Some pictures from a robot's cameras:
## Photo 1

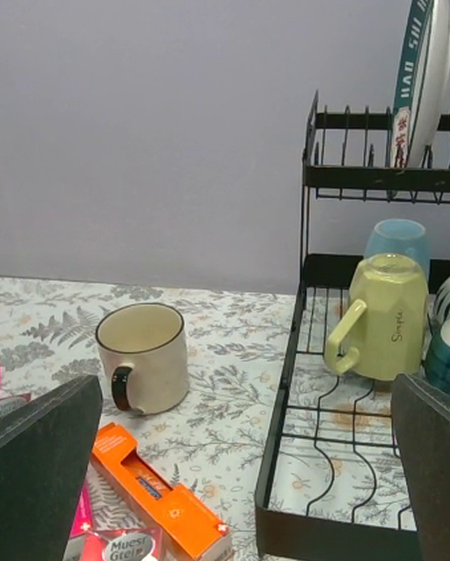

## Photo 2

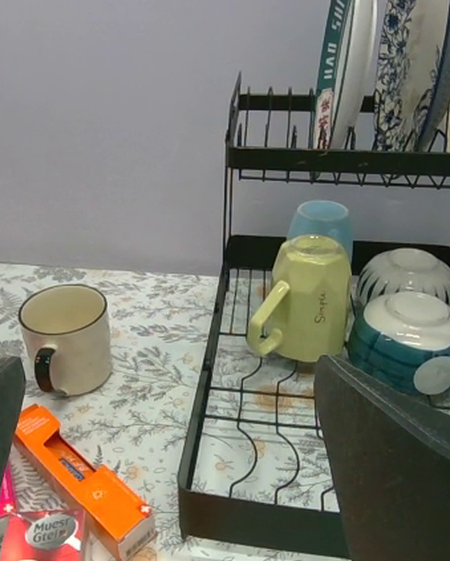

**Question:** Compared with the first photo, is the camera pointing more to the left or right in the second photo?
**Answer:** right

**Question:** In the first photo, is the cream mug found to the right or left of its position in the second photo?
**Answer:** right

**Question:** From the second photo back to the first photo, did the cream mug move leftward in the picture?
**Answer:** no

